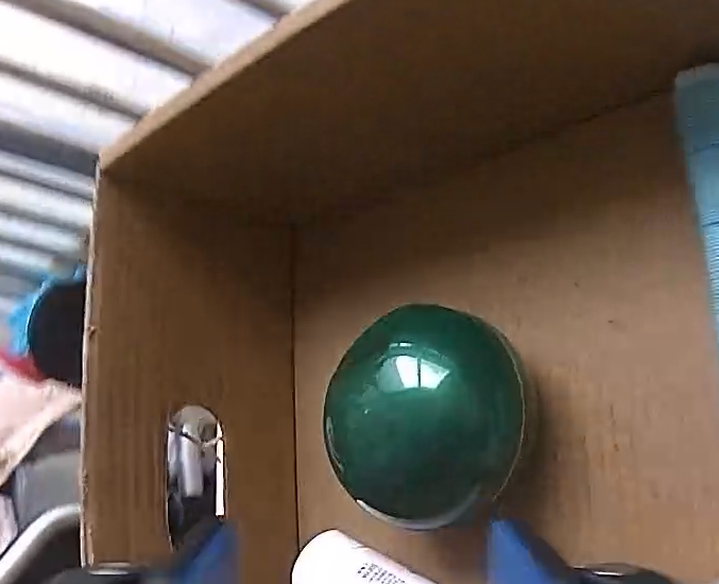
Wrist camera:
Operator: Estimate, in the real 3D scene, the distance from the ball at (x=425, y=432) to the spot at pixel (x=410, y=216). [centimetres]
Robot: I'd say 12.0 cm.
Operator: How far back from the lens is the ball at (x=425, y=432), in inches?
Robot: Around 9.3 in.
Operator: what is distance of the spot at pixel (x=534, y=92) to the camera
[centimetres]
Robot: Estimated at 26.6 cm.
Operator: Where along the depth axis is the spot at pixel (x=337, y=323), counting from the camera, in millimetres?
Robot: The depth is 348 mm.
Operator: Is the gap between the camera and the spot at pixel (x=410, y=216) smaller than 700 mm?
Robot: Yes
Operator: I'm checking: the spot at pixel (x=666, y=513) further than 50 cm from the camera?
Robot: No
